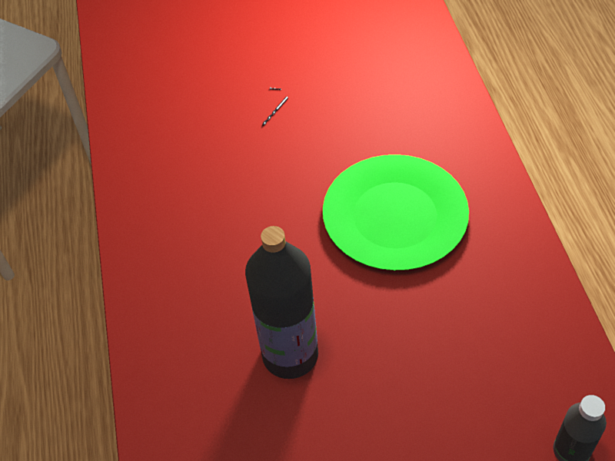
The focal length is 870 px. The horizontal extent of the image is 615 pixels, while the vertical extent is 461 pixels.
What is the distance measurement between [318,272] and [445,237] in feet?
0.720

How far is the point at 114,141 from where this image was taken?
1.642 metres

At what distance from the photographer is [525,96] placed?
2505 mm

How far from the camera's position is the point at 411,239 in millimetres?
1467

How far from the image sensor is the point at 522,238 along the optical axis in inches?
57.48

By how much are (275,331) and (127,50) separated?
2.736 ft

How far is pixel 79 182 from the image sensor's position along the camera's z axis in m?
2.404

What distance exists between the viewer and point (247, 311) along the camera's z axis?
1405mm

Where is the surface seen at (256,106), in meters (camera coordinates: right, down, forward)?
(-0.098, -0.238, 1.676)

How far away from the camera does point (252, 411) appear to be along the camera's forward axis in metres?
1.302

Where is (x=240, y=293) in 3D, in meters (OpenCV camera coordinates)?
(-0.110, 0.102, 1.427)

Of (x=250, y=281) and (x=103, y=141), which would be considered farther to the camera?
(x=103, y=141)

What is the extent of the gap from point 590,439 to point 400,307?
0.365 m

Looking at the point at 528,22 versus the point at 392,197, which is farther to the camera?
the point at 528,22

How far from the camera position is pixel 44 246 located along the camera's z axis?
228.1 cm

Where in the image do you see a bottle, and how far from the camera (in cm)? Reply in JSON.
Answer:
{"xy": [580, 430], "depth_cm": 114.1}

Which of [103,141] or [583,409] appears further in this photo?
[103,141]

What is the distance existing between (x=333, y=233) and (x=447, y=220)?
19.6 centimetres

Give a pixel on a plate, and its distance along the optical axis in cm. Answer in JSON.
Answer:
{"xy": [395, 212], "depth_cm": 150.2}
